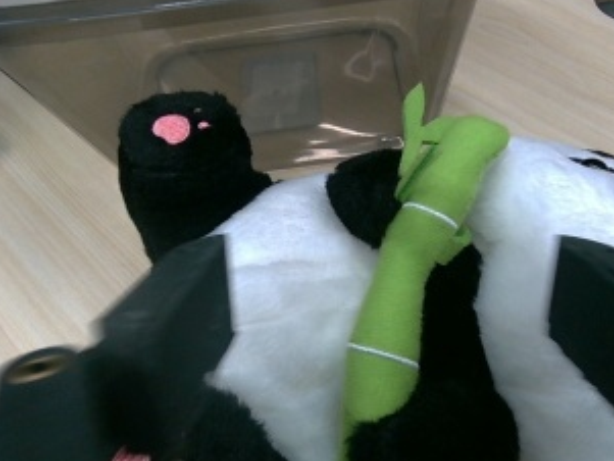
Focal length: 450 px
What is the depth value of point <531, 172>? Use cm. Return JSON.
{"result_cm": 11.8}

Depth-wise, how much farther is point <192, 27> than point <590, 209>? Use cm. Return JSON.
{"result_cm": 7.0}

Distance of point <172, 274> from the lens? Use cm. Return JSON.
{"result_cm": 8.0}

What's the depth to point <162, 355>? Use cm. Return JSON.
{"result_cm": 6.6}

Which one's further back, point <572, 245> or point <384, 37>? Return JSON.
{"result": "point <384, 37>"}

